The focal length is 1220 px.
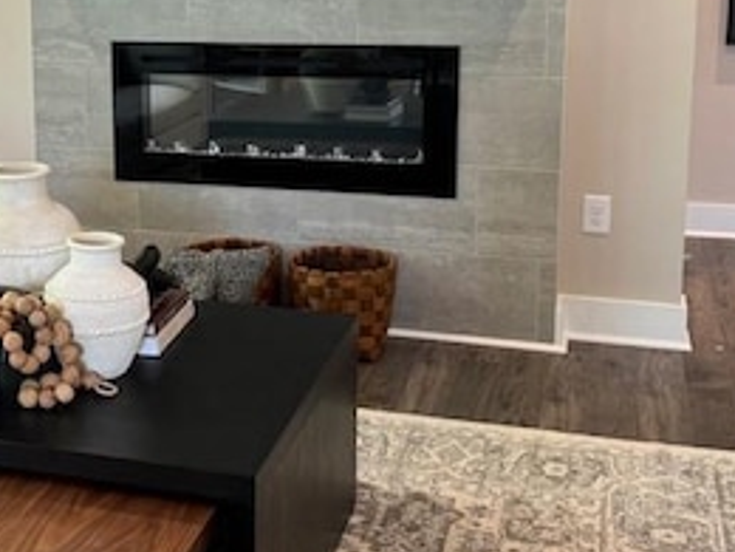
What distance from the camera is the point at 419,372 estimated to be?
3.60 meters

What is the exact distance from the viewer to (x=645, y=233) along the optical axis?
3.88 m

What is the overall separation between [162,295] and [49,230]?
0.29 m

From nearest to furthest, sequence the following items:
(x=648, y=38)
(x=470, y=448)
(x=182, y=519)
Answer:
(x=182, y=519) → (x=470, y=448) → (x=648, y=38)

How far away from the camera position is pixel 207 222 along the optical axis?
12.9ft

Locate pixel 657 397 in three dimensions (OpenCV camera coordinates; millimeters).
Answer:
(759, 314, 3507)

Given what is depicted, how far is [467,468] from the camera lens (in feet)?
9.79

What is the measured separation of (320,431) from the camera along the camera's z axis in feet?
7.73

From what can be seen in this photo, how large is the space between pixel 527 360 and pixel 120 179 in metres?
1.41

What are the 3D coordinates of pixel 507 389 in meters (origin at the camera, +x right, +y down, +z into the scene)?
(0.37, 0.30, 3.51)

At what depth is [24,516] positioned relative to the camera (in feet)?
6.22

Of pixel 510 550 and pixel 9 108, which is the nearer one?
pixel 510 550

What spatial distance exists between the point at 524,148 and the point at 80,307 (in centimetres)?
189

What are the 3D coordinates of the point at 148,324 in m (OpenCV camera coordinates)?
(-0.42, 0.09, 2.30)

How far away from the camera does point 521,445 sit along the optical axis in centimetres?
313

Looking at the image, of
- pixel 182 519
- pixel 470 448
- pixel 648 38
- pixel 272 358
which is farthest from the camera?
pixel 648 38

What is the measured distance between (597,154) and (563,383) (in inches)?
28.6

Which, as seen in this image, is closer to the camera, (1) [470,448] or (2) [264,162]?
(1) [470,448]

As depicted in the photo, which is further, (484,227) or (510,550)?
(484,227)

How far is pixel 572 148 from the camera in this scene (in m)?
3.84

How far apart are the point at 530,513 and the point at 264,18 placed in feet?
5.67

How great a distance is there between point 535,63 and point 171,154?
119 cm

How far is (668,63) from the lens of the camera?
12.2 feet
